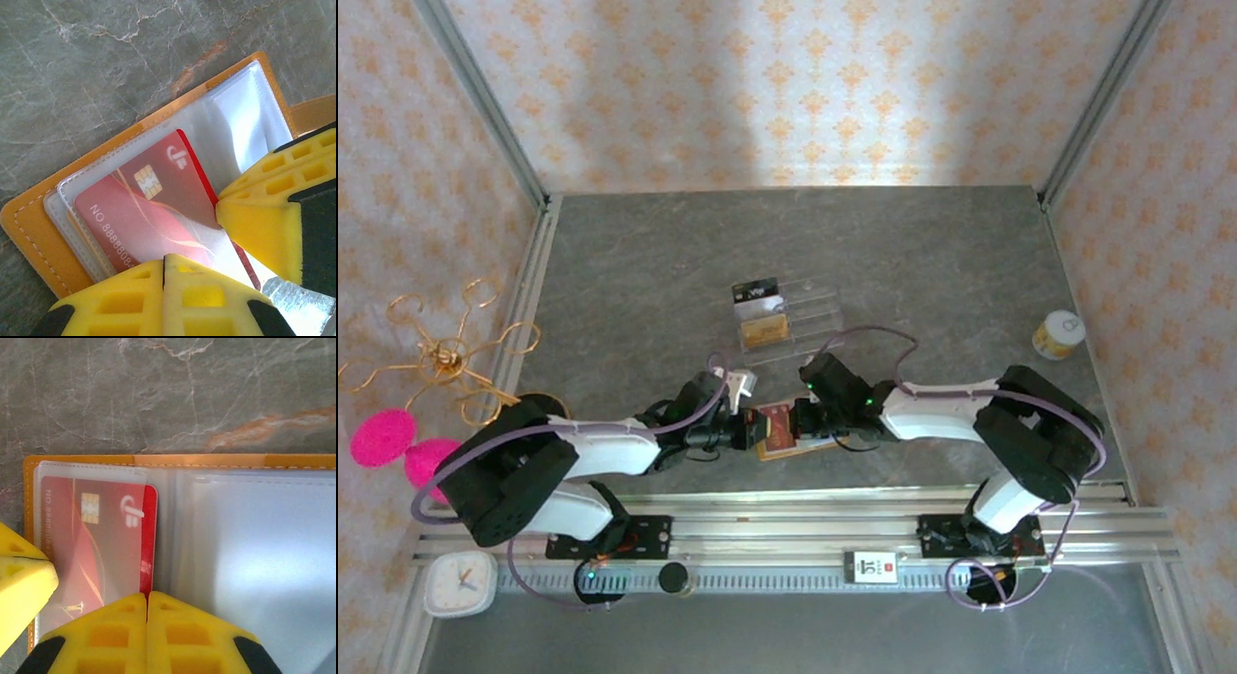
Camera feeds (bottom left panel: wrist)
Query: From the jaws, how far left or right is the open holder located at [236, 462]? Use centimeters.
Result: Estimate: 2.5 centimeters right.
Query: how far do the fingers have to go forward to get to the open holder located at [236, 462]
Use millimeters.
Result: Roughly 8 millimeters.
